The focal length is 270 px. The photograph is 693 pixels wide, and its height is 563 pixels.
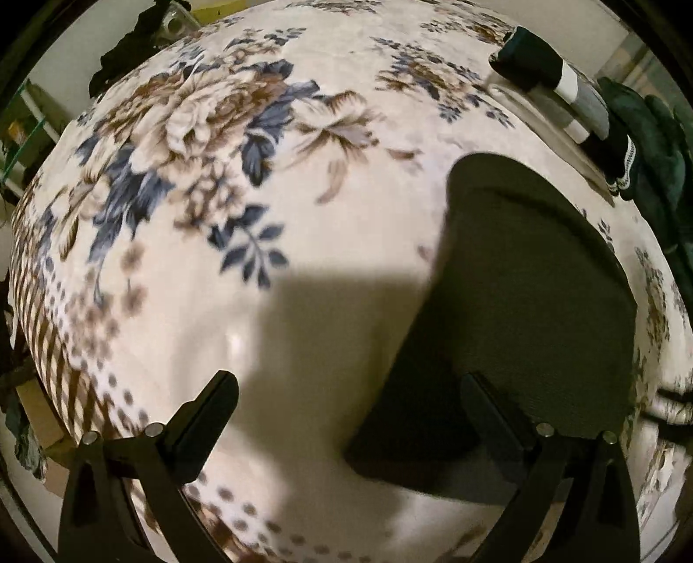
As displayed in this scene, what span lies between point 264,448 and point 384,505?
0.292 feet

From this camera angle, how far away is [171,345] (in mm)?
148

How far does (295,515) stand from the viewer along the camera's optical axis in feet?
0.400

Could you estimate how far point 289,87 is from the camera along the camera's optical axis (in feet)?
0.748

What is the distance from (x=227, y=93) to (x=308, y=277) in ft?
0.771

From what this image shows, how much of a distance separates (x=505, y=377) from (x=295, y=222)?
169 millimetres

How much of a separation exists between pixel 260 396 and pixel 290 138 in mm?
204

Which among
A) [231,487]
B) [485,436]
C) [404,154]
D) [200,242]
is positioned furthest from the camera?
[404,154]

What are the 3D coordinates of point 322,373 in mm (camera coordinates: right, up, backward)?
(-15, -56, -158)

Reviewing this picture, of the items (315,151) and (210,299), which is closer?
(210,299)

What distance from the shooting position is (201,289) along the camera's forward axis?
163 millimetres

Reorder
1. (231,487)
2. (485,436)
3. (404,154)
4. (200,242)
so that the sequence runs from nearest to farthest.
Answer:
(485,436)
(231,487)
(200,242)
(404,154)

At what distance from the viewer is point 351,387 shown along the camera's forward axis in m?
0.158

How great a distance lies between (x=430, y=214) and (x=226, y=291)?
0.528 ft

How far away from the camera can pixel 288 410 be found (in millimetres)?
148

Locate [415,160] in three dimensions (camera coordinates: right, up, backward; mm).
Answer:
(61, 108, -216)

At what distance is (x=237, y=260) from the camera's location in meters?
0.173

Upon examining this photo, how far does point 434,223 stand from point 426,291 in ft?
0.186

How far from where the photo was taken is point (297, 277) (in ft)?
0.572

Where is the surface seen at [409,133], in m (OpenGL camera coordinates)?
(0.060, 0.142, -0.225)

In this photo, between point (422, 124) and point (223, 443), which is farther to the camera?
point (422, 124)

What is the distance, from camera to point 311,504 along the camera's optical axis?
127mm

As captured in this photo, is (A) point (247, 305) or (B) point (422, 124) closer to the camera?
(A) point (247, 305)
